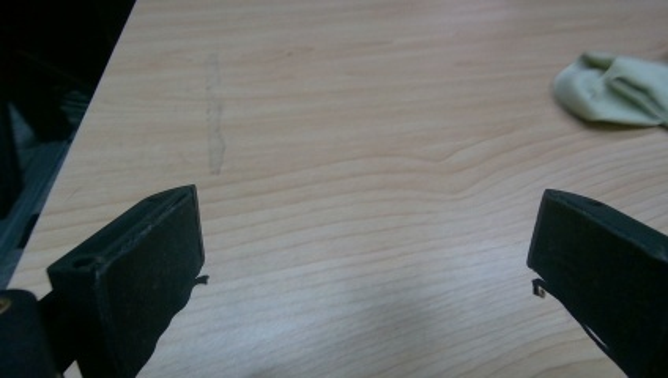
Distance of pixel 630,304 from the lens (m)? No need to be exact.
~0.06 meters.

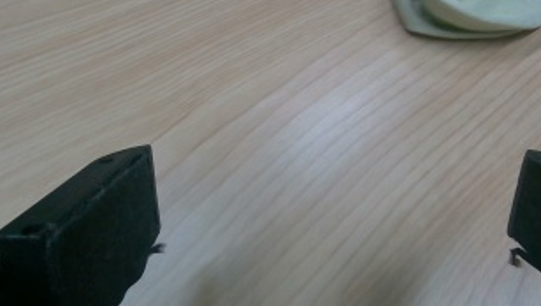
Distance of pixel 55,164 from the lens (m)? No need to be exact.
~0.14 meters.

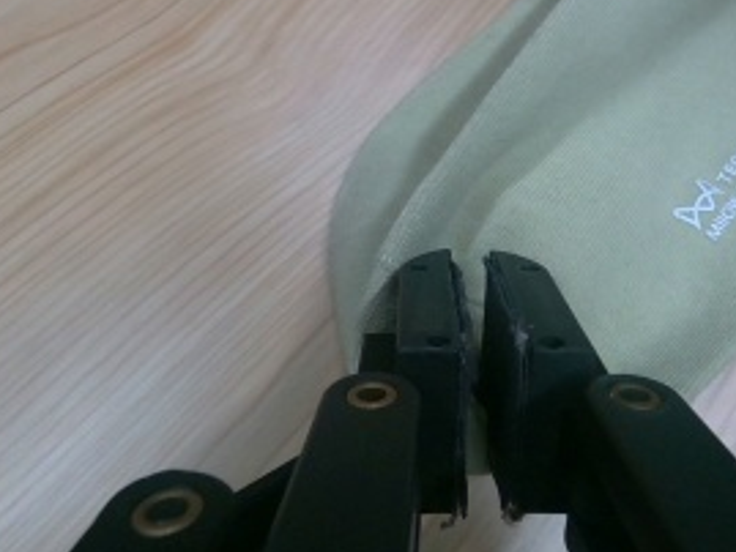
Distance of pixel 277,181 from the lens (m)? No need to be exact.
~0.13 meters.

